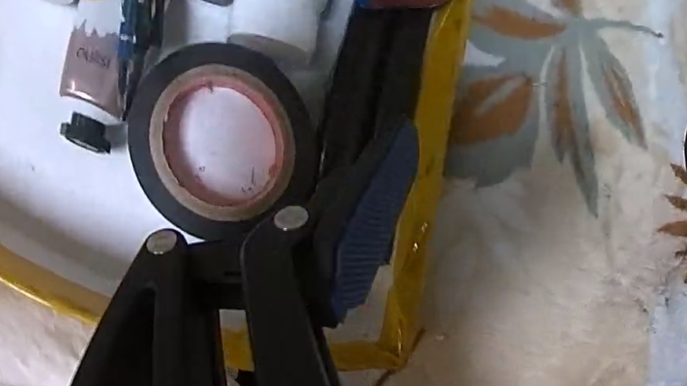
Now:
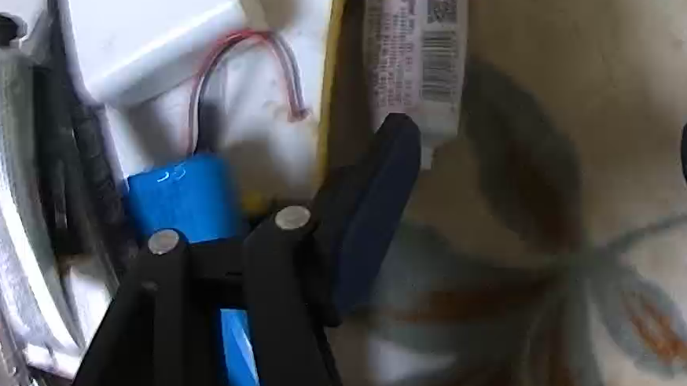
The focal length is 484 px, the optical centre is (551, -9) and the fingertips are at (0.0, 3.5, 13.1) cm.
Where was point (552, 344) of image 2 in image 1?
[559, 75]
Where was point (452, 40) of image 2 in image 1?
out of view
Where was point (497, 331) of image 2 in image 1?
[529, 50]
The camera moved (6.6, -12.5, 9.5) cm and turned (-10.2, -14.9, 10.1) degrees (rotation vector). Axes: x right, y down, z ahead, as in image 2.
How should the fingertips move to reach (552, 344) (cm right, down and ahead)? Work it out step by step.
Same point in image 1: (559, 75)
Lens distortion: too large to triangulate
Estimated depth ≈ 13.0 cm
Right of the camera ≈ 0.0 cm
Down from the camera ≈ 11.8 cm
From the fingertips = (right, down, depth) - fingertips = (0.0, 11.8, 13.0) - (0.0, 3.5, 13.1) = (0.0, 8.3, -0.1) cm
Would the fingertips close on that exact spot? no
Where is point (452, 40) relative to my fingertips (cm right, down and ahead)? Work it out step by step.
Same point in image 1: out of view, so can't triangulate
Estimated depth ≈ 14.0 cm
Right of the camera = (x - centre x) × depth / focal length = (452 - 551) × 14.0 / 484 = -2.9 cm
Down from the camera = (y - centre y) × depth / focal length = (40 - (-9)) × 14.0 / 484 = 1.4 cm
From the fingertips = (right, down, depth) - fingertips = (-2.9, 1.4, 14.0) - (0.0, 3.5, 13.1) = (-2.9, -2.1, 0.9) cm
Would the fingertips close on that exact spot? maybe
